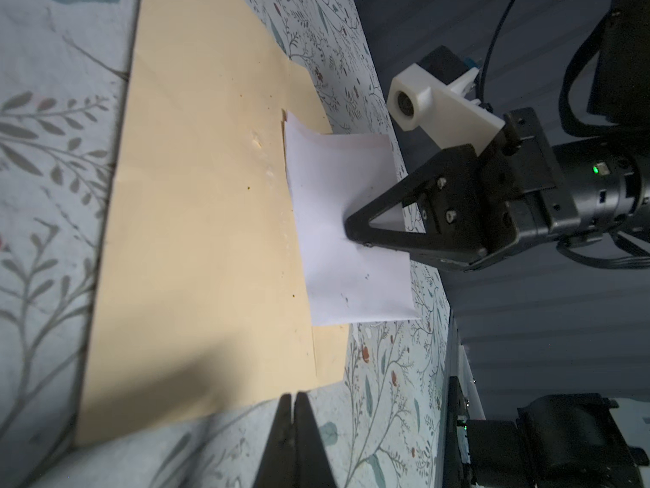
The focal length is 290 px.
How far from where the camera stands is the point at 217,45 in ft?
0.477

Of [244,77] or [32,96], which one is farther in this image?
[244,77]

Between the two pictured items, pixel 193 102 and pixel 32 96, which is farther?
pixel 193 102

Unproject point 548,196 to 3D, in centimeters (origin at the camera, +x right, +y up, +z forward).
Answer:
(10.5, 2.1, 15.1)

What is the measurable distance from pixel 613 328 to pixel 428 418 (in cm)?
45.5

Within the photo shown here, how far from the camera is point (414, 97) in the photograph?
0.685 ft

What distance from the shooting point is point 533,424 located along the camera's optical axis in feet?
1.095

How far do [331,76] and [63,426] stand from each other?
33.3 cm

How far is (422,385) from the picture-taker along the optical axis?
32.1 centimetres

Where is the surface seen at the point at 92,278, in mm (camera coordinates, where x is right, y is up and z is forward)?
(-64, -9, 72)

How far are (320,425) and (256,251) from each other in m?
0.089

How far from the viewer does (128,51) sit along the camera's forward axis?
0.322 feet

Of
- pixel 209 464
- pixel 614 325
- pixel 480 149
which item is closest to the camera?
pixel 209 464

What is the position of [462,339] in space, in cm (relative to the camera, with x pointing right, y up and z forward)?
(28.8, -19.1, 65.4)

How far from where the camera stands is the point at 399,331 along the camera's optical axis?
29.8 centimetres

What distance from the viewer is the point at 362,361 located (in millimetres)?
206

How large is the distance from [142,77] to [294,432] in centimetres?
12.4

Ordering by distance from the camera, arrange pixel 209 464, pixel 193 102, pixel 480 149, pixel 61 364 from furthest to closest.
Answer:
pixel 480 149 > pixel 193 102 > pixel 209 464 > pixel 61 364

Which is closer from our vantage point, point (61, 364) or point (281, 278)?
point (61, 364)

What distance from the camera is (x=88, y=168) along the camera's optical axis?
77 mm

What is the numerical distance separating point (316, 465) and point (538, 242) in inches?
5.96

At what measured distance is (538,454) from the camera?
1.036 ft

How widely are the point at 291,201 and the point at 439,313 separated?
410 mm
